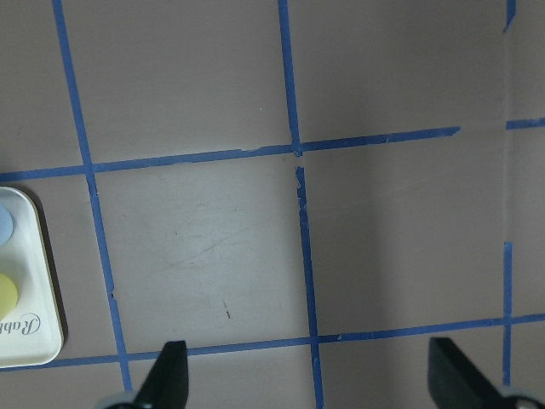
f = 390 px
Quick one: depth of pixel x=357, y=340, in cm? 49.6 cm
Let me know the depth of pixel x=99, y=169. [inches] 17.8 in
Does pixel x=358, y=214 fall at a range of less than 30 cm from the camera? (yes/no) No
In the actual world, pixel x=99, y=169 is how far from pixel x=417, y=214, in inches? 14.7 in
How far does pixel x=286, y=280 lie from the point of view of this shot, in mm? 481 mm
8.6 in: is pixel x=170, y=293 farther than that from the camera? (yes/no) Yes
